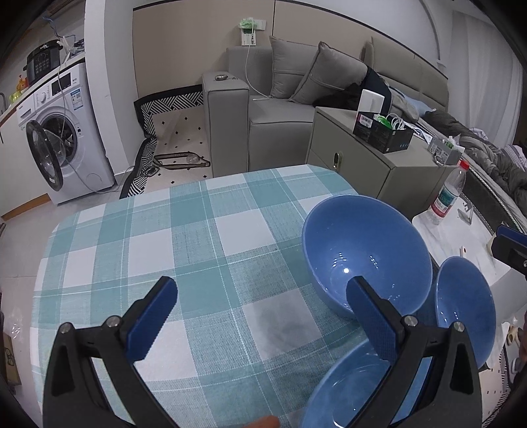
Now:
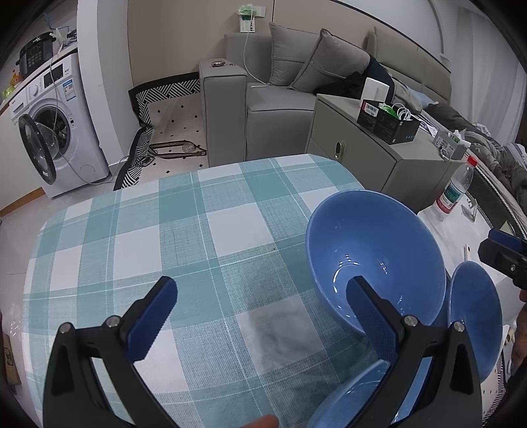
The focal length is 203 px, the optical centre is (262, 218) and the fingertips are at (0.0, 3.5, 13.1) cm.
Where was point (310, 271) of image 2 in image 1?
[308, 268]
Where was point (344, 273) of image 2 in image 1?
[339, 269]
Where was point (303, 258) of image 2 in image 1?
[302, 257]
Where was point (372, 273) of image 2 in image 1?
[366, 270]
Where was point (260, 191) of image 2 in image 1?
[263, 198]
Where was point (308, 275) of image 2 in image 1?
[307, 271]
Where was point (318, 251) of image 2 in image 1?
[314, 249]
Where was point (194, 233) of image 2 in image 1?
[203, 235]
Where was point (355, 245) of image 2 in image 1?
[348, 244]
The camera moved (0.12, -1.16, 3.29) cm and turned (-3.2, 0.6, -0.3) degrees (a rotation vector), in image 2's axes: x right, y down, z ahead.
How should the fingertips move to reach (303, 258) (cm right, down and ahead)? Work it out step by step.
In image 1: (302, 257)
Lens distortion: small
Corrected for the turn = (302, 257) rotated by (3.2, -0.6, 0.3) degrees = (299, 245)
Disparity in y = 245 − 258 = -13 px
Pixels from centre = 245 − 218 = 27 px
Depth = (focal length × move down − pixels from centre × move ahead) / disparity = (203 × (-1.16) − 27 × 3.29) / (-13) = (-235.48 − 88.83) / (-13) = -324.31 / (-13) = 24.9 cm
Right of the camera ≈ 5.2 cm
Down from the camera ≈ 5.1 cm
From the fingertips = (right, down, depth) − fingertips = (5.2, 5.1, 24.9) − (0.0, 3.5, 13.1) = (5.2, 1.6, 11.8) cm
If I closed now, would that point be between the fingertips? no
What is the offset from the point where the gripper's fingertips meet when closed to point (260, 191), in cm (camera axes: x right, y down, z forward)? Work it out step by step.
In image 1: (263, 198)
Lens distortion: small
Corrected for the turn = (263, 198) rotated by (3.2, -0.6, 0.3) degrees = (261, 186)
Disparity in y = 186 − 191 = -5 px, too small to triangulate
Depth by eye ≈ 32.4 cm
Right of the camera = (x − centre x) × depth / focal length = (260 − 262) × 32.4 / 203 = -0.3 cm
Down from the camera = (y − centre y) × depth / focal length = (191 − 218) × 32.4 / 203 = -4.3 cm
From the fingertips = (right, down, depth) − fingertips = (-0.3, -4.3, 32.4) − (0.0, 3.5, 13.1) = (-0.3, -7.8, 19.3) cm
If I closed now, would that point be between the fingertips? no
